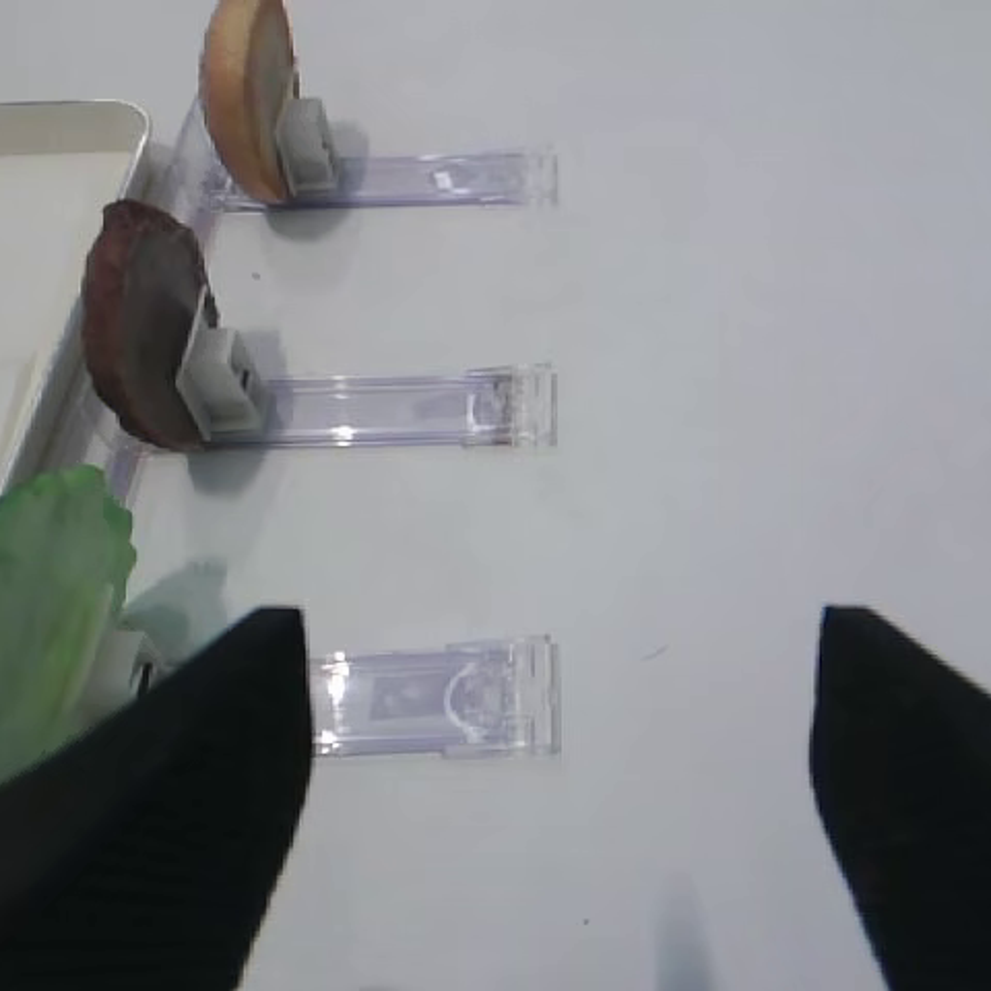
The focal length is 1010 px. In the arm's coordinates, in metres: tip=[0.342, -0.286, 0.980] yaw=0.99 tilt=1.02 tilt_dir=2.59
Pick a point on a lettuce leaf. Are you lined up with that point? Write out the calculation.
Lettuce leaf: pixel (32, 608)
Spot straight below the gripper: below the picture
Offset right in the picture ≈ -0.151 m
Offset up in the picture ≈ 0.083 m
Picture right, in the arm's axes = (cos(yaw), sin(yaw)) = (cos(0.99), sin(0.99)) = (0.549, 0.836)
Picture up, in the arm's axes = (-sin(yaw), cos(yaw)) = (-0.836, 0.549)
Move = offset right × picture right + offset up × picture up = -0.151 × (0.549, 0.836) + 0.083 × (-0.836, 0.549) = (-0.152, -0.081) m
Goal = tip + move = (0.342, -0.286) + (-0.152, -0.081) = (0.190, -0.367) m
Length of the move = √((-0.152)² + (-0.081)²) = 0.172 m
Lined up (within 0.02 m)? 0.172 ≥ 0.02, so no
